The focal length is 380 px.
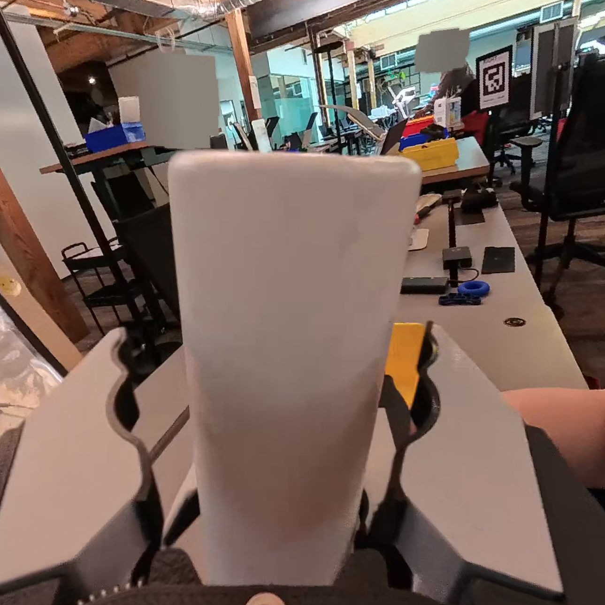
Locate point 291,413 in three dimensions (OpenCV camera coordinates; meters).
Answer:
(-0.004, 0.034, 0.112)

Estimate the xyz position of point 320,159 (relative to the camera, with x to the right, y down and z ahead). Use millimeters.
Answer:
(4, -32, 92)

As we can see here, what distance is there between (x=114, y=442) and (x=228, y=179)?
65 millimetres

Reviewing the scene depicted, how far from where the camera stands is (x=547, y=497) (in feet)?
0.224

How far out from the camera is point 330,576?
5.34 inches

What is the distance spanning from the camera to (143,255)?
1.036 metres

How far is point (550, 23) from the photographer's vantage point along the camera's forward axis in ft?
5.315

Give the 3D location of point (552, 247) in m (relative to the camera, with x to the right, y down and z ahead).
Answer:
(1.413, -0.287, 2.334)

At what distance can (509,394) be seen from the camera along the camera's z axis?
382 millimetres

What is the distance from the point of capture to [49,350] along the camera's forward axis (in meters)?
0.440

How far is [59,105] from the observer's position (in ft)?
17.014

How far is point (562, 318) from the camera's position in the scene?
198.3 cm

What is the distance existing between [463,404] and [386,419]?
12.5 centimetres

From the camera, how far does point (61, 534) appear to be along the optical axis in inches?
2.22
